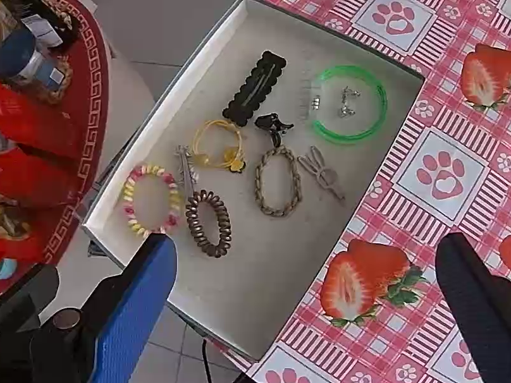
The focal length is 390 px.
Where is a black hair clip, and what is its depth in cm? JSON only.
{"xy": [270, 66], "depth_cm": 38.2}
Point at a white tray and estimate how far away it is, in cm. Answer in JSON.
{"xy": [239, 297], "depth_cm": 32.2}
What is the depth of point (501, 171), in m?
0.34
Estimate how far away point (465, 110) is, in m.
0.36
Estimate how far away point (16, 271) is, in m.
0.53
